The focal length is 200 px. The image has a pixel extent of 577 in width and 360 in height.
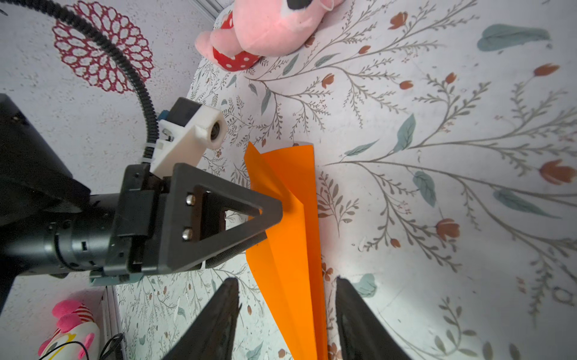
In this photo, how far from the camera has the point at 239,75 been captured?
1.165 feet

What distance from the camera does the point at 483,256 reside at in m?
0.11

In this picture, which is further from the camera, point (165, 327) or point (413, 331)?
point (165, 327)

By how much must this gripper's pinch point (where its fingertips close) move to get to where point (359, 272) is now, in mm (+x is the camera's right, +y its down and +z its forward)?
(54, 16, 52)

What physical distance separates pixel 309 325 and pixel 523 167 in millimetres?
159

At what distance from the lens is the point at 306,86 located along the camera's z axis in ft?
0.77

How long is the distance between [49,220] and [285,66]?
0.27m

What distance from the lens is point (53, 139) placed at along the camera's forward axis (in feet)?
1.41

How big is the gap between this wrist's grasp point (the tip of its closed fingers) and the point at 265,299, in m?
0.11

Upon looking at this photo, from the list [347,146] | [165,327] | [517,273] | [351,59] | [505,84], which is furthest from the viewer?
[165,327]

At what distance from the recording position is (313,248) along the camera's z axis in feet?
0.55

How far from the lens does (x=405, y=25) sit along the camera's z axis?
0.17 meters

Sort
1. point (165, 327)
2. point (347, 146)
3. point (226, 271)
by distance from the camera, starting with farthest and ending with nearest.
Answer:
point (165, 327)
point (226, 271)
point (347, 146)

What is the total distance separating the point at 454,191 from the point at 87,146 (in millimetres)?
666

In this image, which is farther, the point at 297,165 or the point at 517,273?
the point at 297,165

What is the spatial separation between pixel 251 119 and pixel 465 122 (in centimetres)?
23.9

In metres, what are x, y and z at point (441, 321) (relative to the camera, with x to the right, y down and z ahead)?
(0.086, 0.077, 0.112)

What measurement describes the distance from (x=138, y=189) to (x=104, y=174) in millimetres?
515

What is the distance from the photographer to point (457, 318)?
10.9cm

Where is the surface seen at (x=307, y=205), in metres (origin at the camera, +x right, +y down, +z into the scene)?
(0.019, 0.026, 0.184)

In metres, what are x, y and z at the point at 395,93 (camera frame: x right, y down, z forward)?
(0.088, -0.062, 0.164)

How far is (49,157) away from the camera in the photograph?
13.6cm

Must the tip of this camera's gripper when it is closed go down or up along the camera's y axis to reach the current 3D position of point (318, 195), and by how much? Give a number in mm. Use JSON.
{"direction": "up", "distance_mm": 33}

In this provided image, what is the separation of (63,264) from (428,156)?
256 millimetres

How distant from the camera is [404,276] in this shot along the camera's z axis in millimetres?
129

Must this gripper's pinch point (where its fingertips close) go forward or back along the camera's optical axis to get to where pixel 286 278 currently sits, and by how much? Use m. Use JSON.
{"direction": "forward", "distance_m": 0.064}

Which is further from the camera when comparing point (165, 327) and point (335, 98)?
point (165, 327)
